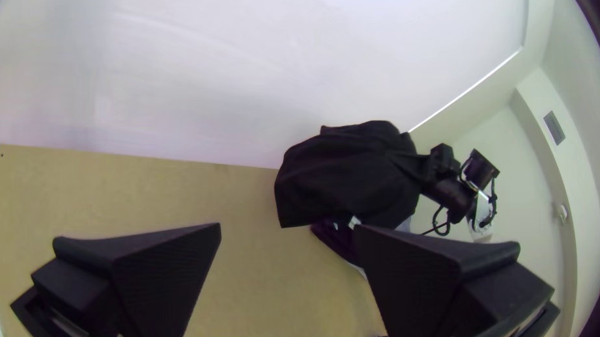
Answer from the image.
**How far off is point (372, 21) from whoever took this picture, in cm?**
approx. 43.7cm

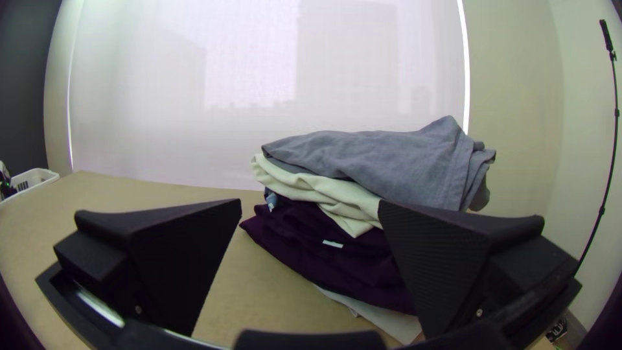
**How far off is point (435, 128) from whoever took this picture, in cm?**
approx. 26.5cm

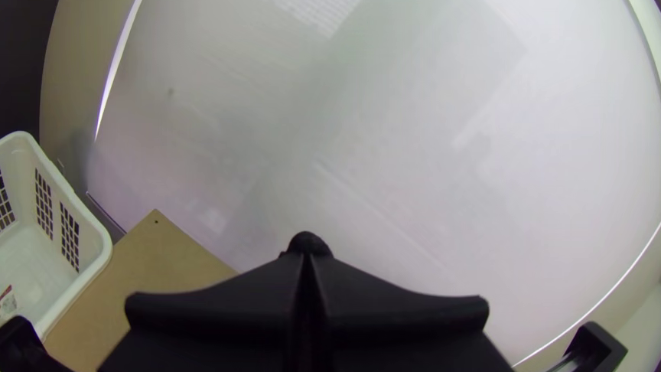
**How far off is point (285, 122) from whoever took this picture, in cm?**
approx. 48.7cm

